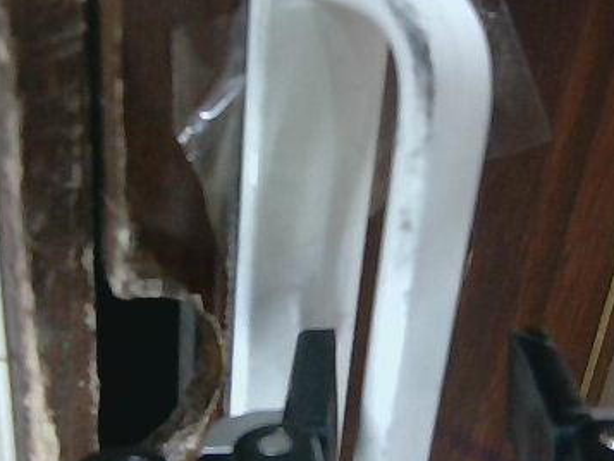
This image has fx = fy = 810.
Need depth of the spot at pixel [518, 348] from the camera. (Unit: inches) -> 5.6 in.
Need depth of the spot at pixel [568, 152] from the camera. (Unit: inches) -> 8.4 in.
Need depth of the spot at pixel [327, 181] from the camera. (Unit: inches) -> 5.6 in.
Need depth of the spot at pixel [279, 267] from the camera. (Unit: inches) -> 5.7 in.
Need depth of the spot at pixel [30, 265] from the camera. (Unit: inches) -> 5.1 in.
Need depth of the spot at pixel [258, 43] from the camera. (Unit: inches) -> 4.9 in.
